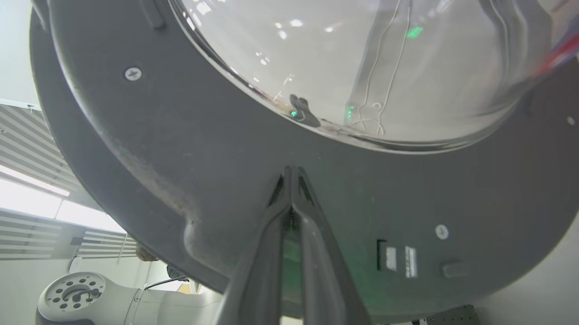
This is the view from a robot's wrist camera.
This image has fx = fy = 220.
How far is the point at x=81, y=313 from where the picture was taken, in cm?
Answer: 33.0 centimetres
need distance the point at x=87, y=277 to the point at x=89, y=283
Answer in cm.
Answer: 1.5 centimetres
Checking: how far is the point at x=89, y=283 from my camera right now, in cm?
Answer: 36.7 centimetres
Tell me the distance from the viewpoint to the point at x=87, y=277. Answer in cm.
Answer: 37.4 centimetres
